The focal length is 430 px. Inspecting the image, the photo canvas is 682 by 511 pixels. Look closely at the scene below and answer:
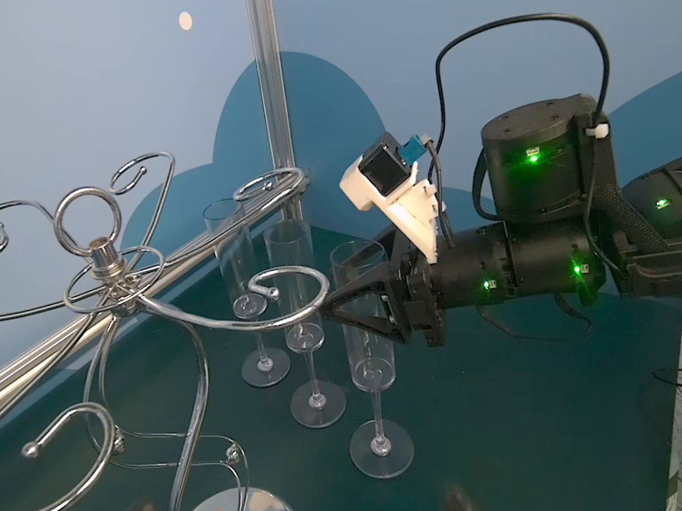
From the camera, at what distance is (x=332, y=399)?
0.552m

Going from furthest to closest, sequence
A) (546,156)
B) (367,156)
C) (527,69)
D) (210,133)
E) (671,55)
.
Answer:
(210,133) → (527,69) → (671,55) → (367,156) → (546,156)

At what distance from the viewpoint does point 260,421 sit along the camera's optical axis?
0.533 meters

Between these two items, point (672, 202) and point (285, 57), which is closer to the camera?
point (672, 202)

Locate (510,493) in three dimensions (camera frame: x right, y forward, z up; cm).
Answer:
(16.6, 45.3, -22.4)

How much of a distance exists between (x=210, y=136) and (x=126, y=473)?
0.527m

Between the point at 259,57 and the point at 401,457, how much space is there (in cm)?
69.6

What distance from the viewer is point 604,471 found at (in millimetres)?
470

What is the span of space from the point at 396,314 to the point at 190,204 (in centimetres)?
54.5

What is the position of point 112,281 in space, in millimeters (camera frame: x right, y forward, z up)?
(-123, 219, -14)

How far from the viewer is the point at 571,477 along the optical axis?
46.5cm

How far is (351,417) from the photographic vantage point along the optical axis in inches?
20.95

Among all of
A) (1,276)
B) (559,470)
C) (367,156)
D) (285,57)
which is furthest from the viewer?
(285,57)

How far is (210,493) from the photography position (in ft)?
1.512

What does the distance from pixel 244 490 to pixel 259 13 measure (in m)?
0.731

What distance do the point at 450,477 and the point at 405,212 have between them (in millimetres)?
293

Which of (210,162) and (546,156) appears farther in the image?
(210,162)

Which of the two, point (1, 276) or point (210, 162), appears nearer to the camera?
point (1, 276)

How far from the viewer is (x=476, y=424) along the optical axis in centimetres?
51.8

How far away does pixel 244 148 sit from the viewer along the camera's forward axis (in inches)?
33.53

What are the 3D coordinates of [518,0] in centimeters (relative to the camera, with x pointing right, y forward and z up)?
(22.9, 61.5, 31.3)

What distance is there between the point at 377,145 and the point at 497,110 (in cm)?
45.0

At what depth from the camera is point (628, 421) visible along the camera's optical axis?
0.516m
